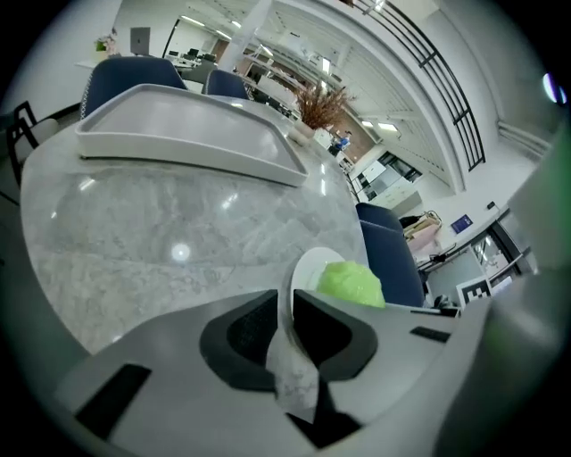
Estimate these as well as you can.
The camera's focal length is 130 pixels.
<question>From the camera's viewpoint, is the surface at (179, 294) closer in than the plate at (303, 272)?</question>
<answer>Yes.</answer>
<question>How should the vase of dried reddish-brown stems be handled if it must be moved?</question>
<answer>Hold the vase, avoiding the brittle stems.</answer>
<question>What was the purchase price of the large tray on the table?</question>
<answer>Cannot be determined from the photo.</answer>
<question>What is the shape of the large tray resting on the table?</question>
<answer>The tray is rectangular with rounded corners.</answer>
